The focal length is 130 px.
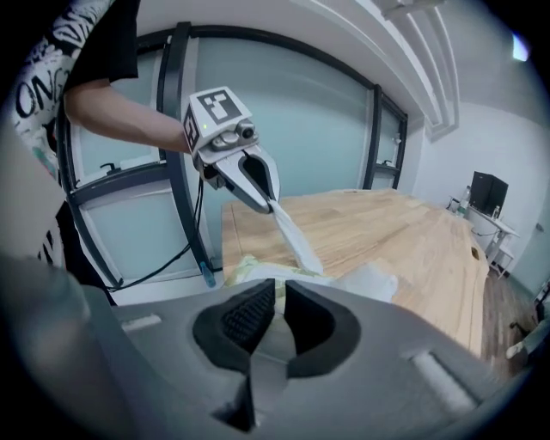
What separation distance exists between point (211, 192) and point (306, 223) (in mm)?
705

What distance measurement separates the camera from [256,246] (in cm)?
26.8

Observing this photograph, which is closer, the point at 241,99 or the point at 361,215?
the point at 361,215

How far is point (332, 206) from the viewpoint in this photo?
0.483 m

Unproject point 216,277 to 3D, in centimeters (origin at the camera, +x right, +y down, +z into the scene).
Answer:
(-50.0, 49.8, 94.7)

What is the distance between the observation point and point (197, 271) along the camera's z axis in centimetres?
95.2

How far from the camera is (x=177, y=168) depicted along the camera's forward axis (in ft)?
1.876

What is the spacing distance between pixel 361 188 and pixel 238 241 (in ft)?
5.166

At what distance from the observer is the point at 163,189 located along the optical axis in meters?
0.644

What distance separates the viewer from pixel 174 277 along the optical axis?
886 mm

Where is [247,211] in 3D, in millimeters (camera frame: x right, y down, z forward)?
(-99, -14, 431)

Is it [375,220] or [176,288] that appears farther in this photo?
[176,288]

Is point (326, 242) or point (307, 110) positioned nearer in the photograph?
point (326, 242)

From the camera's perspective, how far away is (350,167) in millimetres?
1195

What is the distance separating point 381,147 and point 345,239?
5.865 feet

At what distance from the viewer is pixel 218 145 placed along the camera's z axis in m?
0.159

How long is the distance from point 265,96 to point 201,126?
850 millimetres

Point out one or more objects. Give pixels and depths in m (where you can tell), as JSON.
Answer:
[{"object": "wipe", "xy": [294, 235], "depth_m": 0.184}, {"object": "pack", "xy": [249, 268]}]
